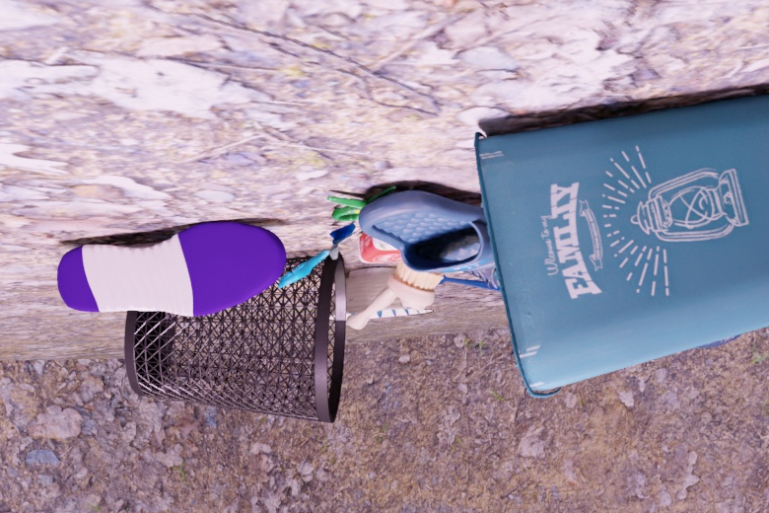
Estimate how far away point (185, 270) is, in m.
0.910
